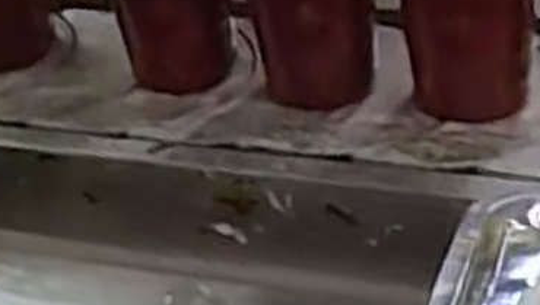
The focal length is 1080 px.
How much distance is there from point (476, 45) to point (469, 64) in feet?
0.051

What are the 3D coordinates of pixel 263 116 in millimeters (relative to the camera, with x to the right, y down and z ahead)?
(-4, -24, 709)

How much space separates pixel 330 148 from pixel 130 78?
0.189m

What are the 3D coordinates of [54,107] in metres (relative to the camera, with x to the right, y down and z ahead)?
(-0.146, -0.031, 0.745)

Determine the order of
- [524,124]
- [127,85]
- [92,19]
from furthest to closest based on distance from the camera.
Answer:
[92,19] → [127,85] → [524,124]

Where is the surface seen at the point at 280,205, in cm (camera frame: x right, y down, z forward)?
(0.7, 3.0, 63.0)

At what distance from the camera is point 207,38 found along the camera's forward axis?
29.50 inches

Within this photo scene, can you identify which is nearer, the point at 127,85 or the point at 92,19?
the point at 127,85

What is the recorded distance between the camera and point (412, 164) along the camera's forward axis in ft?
2.059

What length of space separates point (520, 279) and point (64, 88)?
0.386 meters

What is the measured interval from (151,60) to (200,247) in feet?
0.482

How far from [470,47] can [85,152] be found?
244 millimetres

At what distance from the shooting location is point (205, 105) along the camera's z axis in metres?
0.738

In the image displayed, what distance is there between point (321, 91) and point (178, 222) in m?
0.127

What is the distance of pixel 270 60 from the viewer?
0.708 m

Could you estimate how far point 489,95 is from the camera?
2.207 ft

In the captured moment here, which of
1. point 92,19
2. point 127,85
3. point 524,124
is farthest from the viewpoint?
point 92,19

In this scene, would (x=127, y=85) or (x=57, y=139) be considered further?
(x=127, y=85)

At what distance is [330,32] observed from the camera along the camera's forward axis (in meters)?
0.682

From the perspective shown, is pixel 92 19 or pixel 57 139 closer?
pixel 57 139

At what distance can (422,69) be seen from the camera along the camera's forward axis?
2.214 feet

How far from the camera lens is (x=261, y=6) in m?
0.683

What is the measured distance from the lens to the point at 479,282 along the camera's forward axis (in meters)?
0.497
